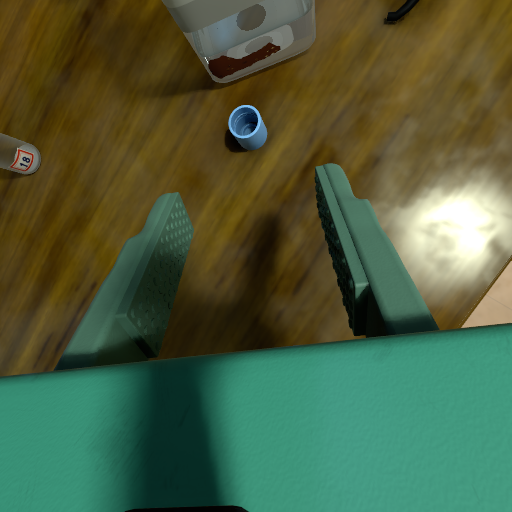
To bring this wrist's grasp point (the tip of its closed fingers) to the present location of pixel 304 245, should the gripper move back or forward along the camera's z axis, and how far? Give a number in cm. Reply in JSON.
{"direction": "forward", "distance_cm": 7.6}

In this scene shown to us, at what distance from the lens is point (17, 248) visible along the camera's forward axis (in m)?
0.278

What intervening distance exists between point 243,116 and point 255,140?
0.068 feet

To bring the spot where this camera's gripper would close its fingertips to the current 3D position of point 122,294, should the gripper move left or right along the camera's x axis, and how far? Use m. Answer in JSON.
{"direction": "left", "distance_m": 0.036}

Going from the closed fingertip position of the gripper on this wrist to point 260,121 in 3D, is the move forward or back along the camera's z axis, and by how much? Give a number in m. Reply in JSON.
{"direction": "forward", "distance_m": 0.058}

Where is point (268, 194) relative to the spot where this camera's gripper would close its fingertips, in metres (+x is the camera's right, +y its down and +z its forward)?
(0.012, -0.016, 0.082)

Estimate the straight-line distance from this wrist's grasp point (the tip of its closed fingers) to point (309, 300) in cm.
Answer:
10.7

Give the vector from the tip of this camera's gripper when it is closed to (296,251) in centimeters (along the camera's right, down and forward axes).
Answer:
(3.3, 2.7, 7.7)

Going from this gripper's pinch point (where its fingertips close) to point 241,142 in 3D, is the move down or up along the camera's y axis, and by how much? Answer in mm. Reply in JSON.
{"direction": "up", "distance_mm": 51}

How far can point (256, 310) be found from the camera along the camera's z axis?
0.746 feet

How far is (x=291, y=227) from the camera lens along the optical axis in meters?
0.221

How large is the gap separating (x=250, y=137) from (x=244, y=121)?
0.089ft

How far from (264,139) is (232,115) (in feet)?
0.096

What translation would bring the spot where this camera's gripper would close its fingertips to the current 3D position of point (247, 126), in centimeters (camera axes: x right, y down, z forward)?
(-0.4, -6.7, 8.1)

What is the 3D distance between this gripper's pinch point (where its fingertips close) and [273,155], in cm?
9.4

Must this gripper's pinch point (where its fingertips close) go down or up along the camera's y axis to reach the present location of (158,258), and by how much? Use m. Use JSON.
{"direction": "down", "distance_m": 0.031}

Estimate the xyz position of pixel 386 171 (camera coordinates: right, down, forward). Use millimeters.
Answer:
(90, -58, 206)

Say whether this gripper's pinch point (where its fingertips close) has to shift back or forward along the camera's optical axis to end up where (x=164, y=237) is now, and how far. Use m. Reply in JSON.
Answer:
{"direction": "back", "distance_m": 0.032}

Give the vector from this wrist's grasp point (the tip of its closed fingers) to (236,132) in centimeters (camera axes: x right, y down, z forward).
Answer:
(-1.2, -6.0, 7.6)

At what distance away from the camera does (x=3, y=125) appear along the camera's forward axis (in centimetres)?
28.1
